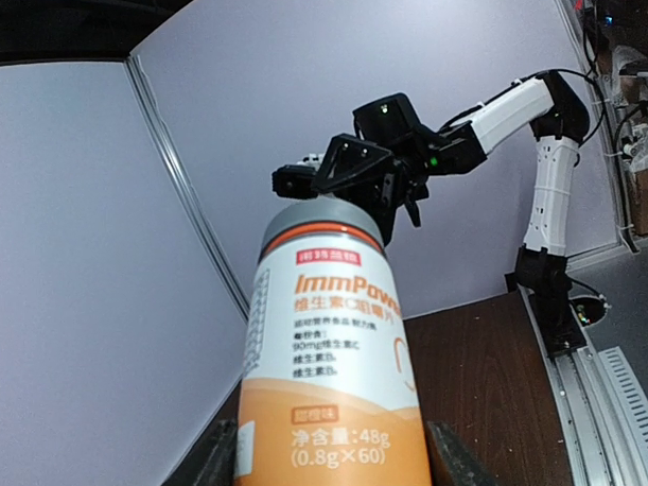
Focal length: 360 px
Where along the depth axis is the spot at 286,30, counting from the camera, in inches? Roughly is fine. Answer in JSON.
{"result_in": 28}
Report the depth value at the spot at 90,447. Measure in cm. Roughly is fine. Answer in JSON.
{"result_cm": 49}
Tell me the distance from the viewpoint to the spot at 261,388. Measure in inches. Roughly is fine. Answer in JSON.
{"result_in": 3}
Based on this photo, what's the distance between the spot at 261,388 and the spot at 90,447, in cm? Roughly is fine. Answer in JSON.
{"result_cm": 68}
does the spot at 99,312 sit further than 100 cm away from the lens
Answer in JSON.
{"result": false}
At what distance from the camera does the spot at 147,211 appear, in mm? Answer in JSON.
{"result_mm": 827}
